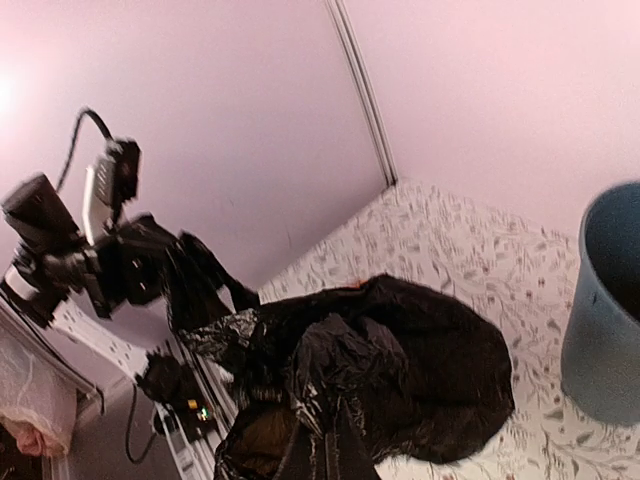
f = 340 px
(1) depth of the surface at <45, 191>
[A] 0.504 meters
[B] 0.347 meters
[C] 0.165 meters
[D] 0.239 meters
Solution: [D] 0.239 meters
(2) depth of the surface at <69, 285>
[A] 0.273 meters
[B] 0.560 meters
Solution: [A] 0.273 meters
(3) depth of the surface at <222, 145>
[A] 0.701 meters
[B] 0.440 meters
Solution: [A] 0.701 meters
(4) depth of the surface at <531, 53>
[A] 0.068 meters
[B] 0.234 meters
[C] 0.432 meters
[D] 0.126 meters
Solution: [C] 0.432 meters
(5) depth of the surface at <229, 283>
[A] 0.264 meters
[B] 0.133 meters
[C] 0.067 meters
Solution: [A] 0.264 meters
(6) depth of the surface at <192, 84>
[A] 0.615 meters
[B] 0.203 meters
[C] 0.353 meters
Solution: [A] 0.615 meters
